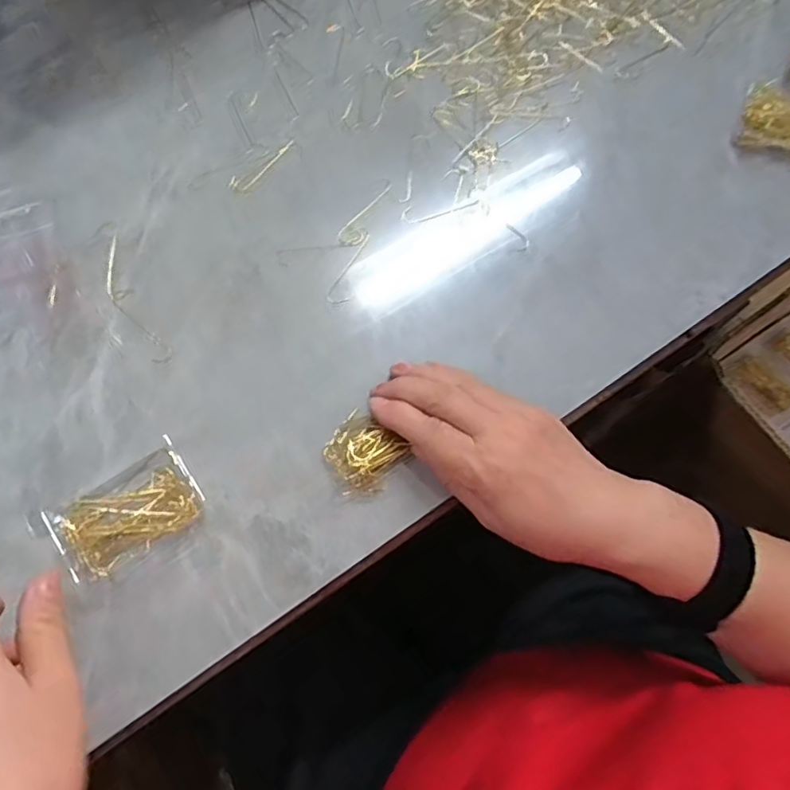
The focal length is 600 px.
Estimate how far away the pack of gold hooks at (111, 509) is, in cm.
33.6
